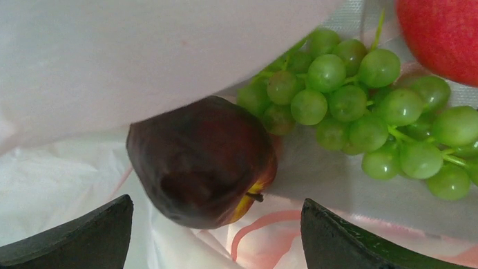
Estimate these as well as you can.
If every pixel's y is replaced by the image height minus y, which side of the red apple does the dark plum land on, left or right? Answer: left
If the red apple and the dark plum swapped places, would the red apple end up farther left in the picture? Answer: yes
